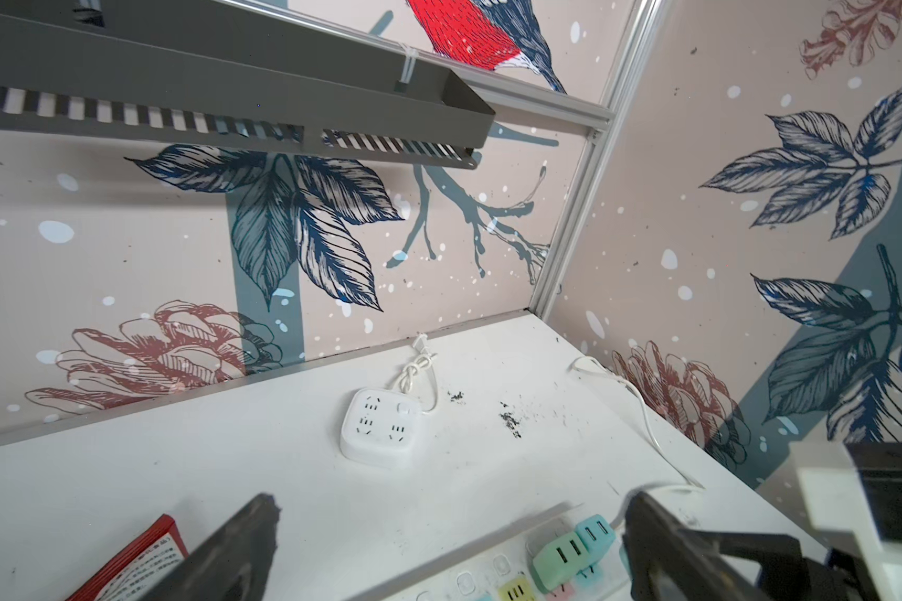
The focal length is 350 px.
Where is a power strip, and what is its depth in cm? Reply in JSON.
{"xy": [480, 595], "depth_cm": 32.9}
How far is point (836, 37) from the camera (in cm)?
43.7
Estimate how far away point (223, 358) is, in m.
0.519
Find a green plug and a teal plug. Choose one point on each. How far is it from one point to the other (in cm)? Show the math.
Green plug: pixel (564, 556), depth ≈ 32.9 cm
Teal plug: pixel (596, 534), depth ≈ 35.2 cm
Offset in the image plane ≈ 3.9 cm
Depth offset = 35.2 − 32.9 = 2.3 cm
Total distance = √(offset in the image plane² + depth offset²) = √(3.9² + 2.3²) = 4.5 cm
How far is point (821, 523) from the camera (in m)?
0.158
